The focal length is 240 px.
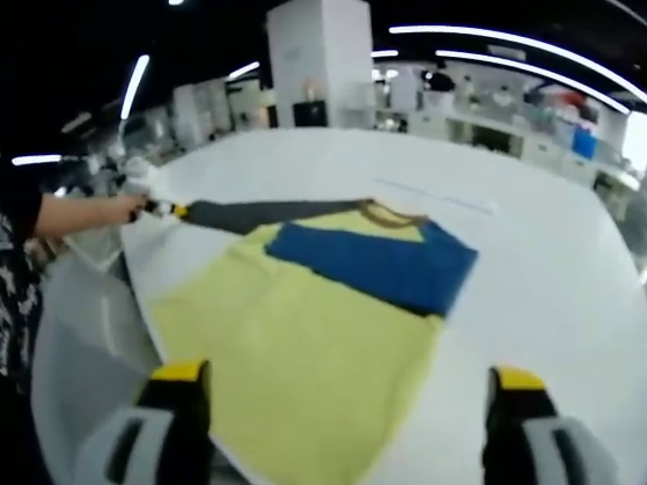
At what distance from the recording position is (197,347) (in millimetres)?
249

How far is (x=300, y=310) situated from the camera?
283 millimetres

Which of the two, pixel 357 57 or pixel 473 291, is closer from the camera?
pixel 473 291

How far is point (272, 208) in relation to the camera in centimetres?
51.1

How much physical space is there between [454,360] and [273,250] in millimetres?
300

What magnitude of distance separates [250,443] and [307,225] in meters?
0.352

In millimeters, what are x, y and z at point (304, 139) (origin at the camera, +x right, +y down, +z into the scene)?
(-98, -508, 1125)

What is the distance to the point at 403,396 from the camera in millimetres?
180

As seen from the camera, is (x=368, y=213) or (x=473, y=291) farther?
(x=368, y=213)

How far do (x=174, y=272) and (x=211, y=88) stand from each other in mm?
6500

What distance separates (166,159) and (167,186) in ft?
16.944

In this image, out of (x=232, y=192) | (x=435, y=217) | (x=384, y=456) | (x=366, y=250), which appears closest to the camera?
(x=384, y=456)

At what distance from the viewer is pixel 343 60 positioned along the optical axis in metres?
2.380

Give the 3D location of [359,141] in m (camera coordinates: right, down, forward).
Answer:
(0.146, -0.431, 0.969)

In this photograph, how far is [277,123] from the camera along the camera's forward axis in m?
3.241

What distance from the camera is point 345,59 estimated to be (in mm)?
2397

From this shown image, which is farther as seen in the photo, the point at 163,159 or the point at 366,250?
the point at 163,159

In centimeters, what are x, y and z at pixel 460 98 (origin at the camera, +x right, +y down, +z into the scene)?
(280.4, -312.0, 391.4)

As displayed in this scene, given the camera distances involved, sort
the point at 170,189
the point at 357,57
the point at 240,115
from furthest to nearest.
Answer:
the point at 240,115, the point at 357,57, the point at 170,189

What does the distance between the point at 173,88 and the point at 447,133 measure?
5.847 metres

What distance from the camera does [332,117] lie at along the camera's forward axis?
2.631 meters

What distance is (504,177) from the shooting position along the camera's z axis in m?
0.575

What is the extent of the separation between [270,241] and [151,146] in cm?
599.3
